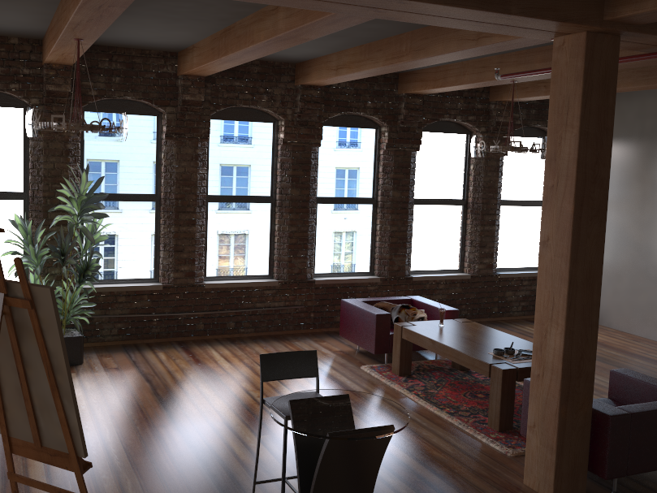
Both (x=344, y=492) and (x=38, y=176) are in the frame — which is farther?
(x=38, y=176)

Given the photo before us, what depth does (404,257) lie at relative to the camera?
9.83 metres

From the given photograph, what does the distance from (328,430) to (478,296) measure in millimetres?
7283

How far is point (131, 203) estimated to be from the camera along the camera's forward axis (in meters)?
8.33

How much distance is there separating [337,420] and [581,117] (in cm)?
250

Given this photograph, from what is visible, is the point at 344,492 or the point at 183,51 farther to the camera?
the point at 183,51

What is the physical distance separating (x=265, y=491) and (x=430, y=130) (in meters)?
6.32

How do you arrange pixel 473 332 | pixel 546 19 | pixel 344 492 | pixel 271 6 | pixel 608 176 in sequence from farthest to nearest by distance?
pixel 473 332, pixel 271 6, pixel 608 176, pixel 546 19, pixel 344 492

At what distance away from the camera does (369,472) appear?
3.74 m

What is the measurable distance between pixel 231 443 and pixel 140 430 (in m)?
0.77

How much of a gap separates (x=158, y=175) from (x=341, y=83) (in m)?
2.57

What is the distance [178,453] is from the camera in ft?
17.6

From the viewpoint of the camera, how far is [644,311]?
994 centimetres

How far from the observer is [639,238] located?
999 centimetres

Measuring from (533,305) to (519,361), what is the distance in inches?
190

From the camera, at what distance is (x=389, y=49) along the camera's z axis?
6.73 meters

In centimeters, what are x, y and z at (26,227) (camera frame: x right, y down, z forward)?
(-310, -20, 724)

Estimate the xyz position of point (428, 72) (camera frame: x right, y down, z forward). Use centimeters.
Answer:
(122, -212, 878)

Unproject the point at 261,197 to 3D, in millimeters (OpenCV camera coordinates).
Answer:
(-848, -613, 9001)

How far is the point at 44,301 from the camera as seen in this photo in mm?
3396

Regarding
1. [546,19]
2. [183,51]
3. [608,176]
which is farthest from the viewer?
[183,51]

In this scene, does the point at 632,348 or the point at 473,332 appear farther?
the point at 632,348

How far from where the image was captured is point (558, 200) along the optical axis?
15.8 feet
